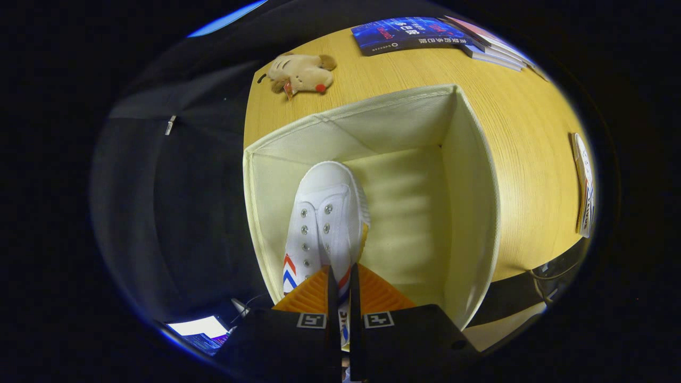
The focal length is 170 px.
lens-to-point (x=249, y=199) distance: 15.0 cm
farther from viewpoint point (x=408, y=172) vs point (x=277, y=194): Point (x=408, y=172)
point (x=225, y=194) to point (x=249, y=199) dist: 66.3 cm
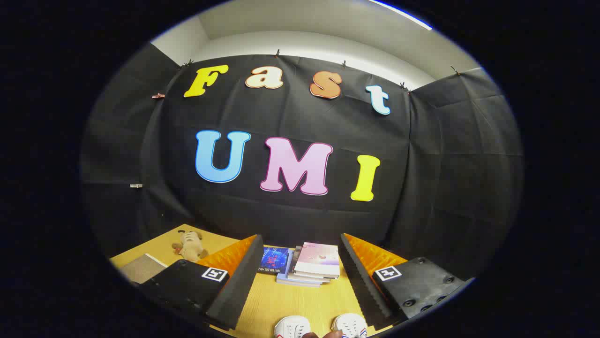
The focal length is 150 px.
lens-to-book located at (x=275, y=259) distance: 48.7 cm
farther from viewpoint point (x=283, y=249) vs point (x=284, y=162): Point (x=284, y=162)
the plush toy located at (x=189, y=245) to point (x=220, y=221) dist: 32.4 cm
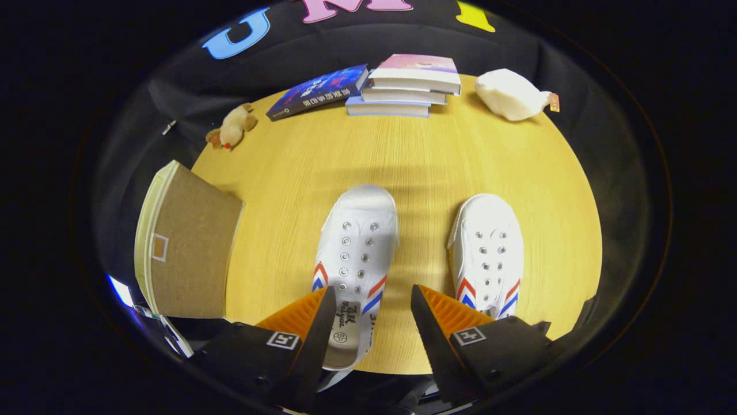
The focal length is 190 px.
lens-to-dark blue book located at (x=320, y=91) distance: 30.8 cm
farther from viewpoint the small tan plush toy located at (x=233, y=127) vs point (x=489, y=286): The small tan plush toy located at (x=233, y=127)
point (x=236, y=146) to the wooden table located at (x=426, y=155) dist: 49.3 cm
